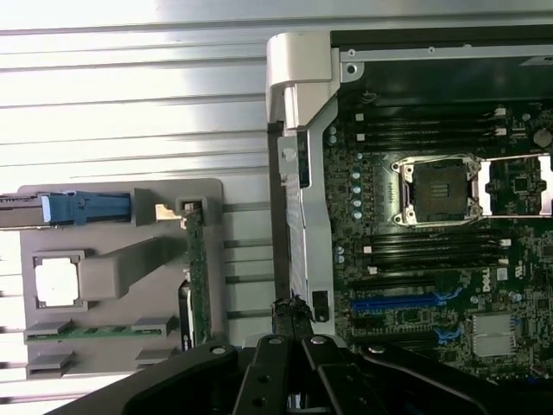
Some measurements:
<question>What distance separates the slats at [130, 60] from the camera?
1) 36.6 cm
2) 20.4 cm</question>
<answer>1</answer>
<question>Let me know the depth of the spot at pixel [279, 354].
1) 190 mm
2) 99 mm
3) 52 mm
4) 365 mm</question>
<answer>2</answer>
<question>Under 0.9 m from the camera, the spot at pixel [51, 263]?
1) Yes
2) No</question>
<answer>1</answer>
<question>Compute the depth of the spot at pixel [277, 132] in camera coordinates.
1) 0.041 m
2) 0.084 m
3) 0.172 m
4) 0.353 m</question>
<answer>4</answer>
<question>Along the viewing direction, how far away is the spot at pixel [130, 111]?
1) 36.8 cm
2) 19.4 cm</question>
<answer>1</answer>
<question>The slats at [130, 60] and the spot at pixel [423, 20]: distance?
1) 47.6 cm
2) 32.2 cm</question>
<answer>2</answer>
